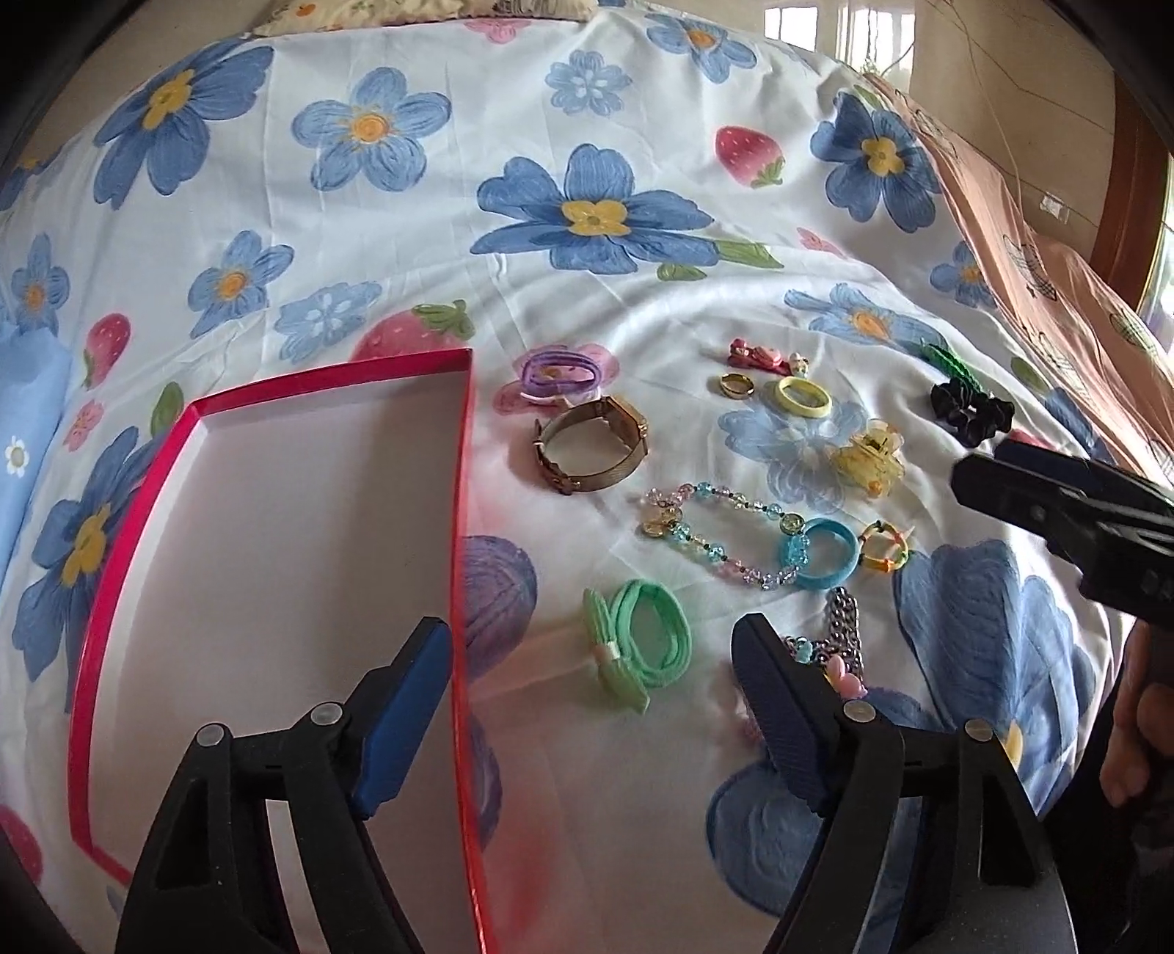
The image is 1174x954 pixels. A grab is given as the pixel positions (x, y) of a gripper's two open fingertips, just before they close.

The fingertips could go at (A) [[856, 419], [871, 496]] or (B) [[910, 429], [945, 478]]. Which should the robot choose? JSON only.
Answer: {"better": "A", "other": "misses"}

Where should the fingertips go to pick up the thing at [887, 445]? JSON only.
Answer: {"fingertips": [[859, 432], [893, 487]]}

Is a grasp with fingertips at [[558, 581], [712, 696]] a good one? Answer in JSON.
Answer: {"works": true}

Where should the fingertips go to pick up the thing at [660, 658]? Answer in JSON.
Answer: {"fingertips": [[518, 625], [748, 650]]}

